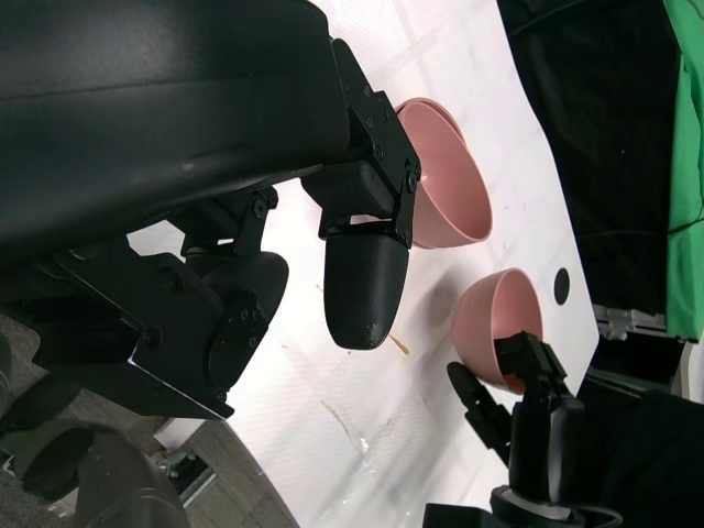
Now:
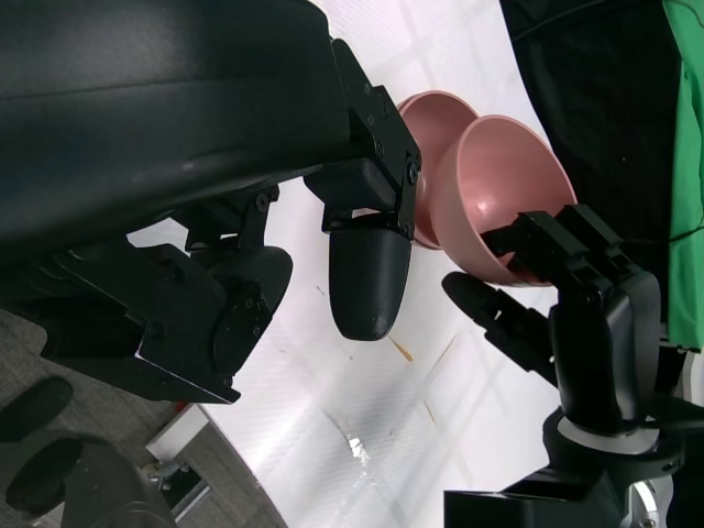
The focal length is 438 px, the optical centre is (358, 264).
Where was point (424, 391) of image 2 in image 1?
[420, 382]
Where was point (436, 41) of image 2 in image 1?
[432, 41]
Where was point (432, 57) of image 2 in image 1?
[429, 58]
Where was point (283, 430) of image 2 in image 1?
[284, 421]
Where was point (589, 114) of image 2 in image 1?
[588, 108]
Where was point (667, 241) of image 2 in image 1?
[665, 233]
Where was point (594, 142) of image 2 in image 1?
[594, 135]
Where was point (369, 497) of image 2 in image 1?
[367, 484]
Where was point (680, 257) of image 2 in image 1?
[678, 249]
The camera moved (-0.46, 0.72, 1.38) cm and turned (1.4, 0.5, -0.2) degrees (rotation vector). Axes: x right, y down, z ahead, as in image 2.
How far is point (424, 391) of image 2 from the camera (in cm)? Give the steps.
Match in image 1: (420, 382)
Lens distortion: small
Corrected for the turn = (420, 382) rotated by (-1.4, -0.5, 0.2) degrees = (416, 394)
Shift in x = 416 − 424 = -8 px, too small to triangulate
Depth ≈ 42.5 cm
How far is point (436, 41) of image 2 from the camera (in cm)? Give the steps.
Match in image 1: (432, 41)
Lens distortion: small
Corrected for the turn = (432, 41) rotated by (-1.4, -0.5, 0.2) degrees = (428, 55)
Shift in y = 55 − 41 = 14 px
Pixels from centre = 55 − 264 = -209 px
Depth = (focal length × move down − pixels from centre × move ahead) / shift = (438 × 0.72 − (-209) × 1.38) / 14 = (315.36 − (-288.42)) / 14 = 603.78 / 14 = 43.1 cm
